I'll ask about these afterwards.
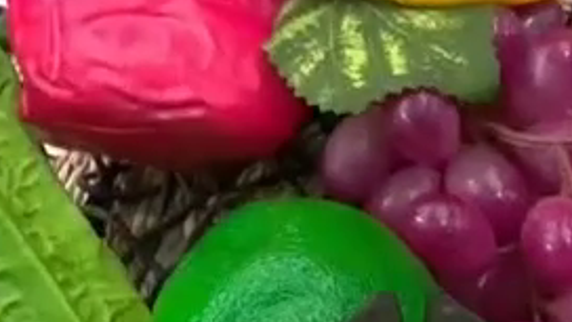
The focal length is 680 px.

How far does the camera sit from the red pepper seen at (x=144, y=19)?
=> The depth is 158 mm.
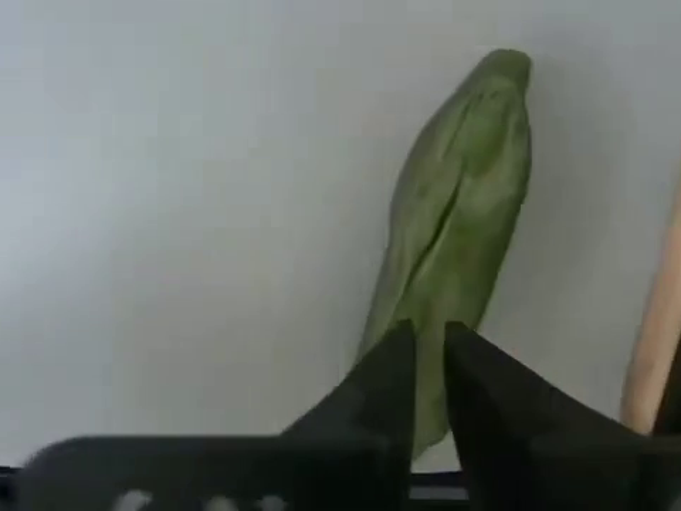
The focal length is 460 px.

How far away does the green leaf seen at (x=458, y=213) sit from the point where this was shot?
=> Roughly 127 mm from the viewpoint.
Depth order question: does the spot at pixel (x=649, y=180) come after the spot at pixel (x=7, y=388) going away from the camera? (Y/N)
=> N
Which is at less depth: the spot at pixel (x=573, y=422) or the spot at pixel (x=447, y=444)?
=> The spot at pixel (x=573, y=422).
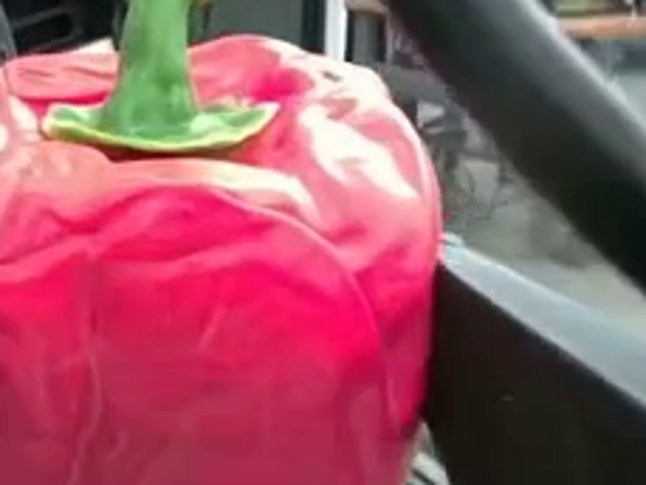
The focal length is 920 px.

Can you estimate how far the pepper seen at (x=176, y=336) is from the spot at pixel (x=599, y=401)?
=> I get 35 mm.
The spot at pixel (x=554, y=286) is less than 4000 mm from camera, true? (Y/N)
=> Y
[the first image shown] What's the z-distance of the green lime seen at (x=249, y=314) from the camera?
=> Looks like 117 mm.
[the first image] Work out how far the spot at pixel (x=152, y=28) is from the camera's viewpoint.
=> About 158 mm.
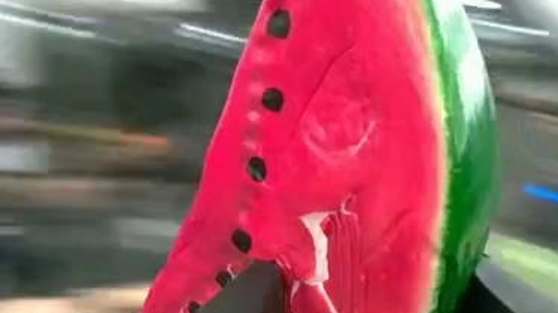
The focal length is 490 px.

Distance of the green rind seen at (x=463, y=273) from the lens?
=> It's 79 mm away.
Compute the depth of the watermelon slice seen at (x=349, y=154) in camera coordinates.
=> 89 mm.
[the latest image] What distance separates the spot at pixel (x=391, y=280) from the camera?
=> Roughly 82 mm.
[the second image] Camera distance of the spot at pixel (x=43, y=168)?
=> 160 mm or so.
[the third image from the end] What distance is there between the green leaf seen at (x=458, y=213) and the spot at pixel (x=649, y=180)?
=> About 73 mm apart.
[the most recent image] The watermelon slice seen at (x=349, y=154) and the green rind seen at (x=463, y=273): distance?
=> Roughly 29 mm.
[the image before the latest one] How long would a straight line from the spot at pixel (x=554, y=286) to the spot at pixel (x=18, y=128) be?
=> It's about 3136 mm.
